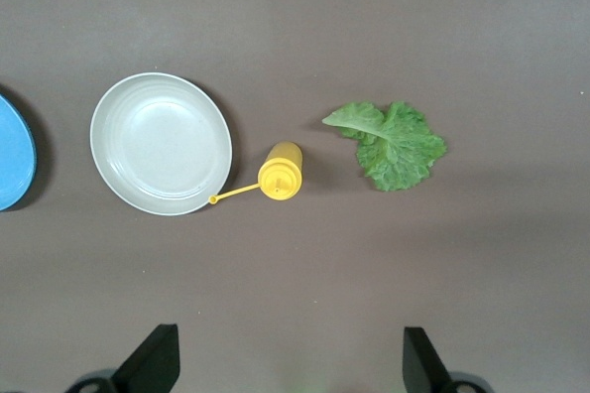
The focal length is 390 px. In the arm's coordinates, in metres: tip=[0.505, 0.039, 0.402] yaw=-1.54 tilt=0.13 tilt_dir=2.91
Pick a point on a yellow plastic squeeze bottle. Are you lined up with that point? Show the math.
Yellow plastic squeeze bottle: pixel (281, 172)
Where the gripper would land: (319, 169)
Offset right in the picture ≈ -0.036 m
Offset up in the picture ≈ 0.024 m
Picture right, in the arm's axes = (cos(yaw), sin(yaw)) = (cos(-1.54), sin(-1.54)) = (0.031, -1.000)
Picture up, in the arm's axes = (-sin(yaw), cos(yaw)) = (1.000, 0.031)
Move = offset right × picture right + offset up × picture up = -0.036 × (0.031, -1.000) + 0.024 × (1.000, 0.031) = (0.023, 0.037) m
Target = tip + move = (0.505, 0.039) + (0.023, 0.037) = (0.528, 0.076) m
Distance to move = √(0.023² + 0.037²) = 0.044 m
Lined up (within 0.02 m)? 0.044 ≥ 0.02, so no
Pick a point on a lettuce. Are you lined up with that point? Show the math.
Lettuce: pixel (400, 149)
Where the gripper would land: (319, 169)
Offset right in the picture ≈ 0.112 m
Offset up in the picture ≈ 0.032 m
Picture right, in the arm's axes = (cos(yaw), sin(yaw)) = (cos(-1.54), sin(-1.54)) = (0.031, -1.000)
Picture up, in the arm's axes = (-sin(yaw), cos(yaw)) = (1.000, 0.031)
Move = offset right × picture right + offset up × picture up = 0.112 × (0.031, -1.000) + 0.032 × (1.000, 0.031) = (0.035, -0.111) m
Target = tip + move = (0.505, 0.039) + (0.035, -0.111) = (0.540, -0.072) m
Distance to move = √(0.035² + (-0.111)²) = 0.116 m
Lined up (within 0.02 m)? 0.116 ≥ 0.02, so no
